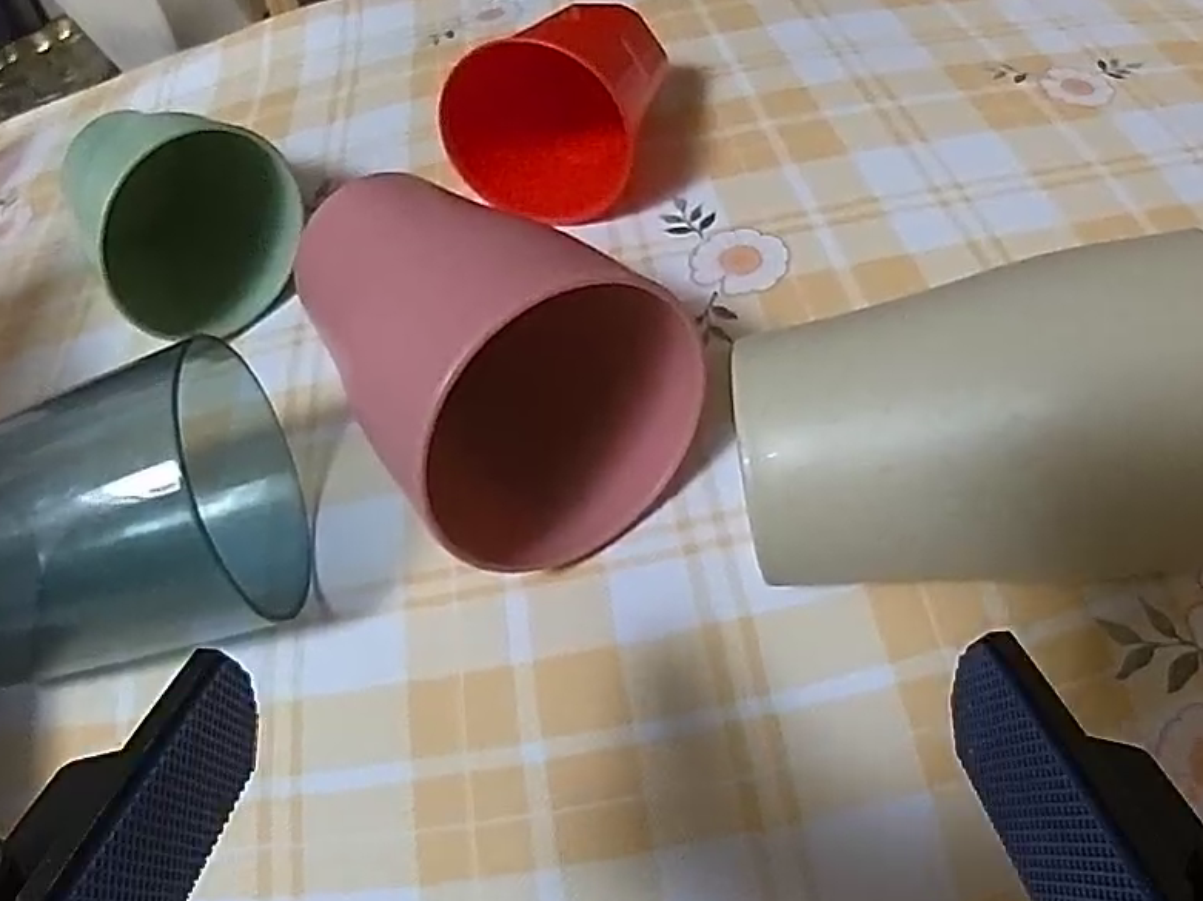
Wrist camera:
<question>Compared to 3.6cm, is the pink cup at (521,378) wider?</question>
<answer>yes</answer>
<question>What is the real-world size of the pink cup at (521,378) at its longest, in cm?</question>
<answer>about 11.0cm</answer>
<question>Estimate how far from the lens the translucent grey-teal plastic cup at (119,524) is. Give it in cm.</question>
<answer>about 17.8cm</answer>
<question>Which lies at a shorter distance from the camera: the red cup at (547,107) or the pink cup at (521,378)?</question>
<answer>the pink cup</answer>
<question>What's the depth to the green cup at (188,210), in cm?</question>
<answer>about 30.2cm</answer>
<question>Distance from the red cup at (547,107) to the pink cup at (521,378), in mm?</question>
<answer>about 113mm</answer>
